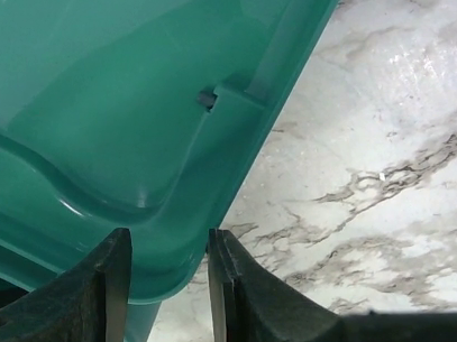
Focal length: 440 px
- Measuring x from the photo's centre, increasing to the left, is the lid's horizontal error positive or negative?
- positive
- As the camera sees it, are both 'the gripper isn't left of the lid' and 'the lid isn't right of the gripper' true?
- yes
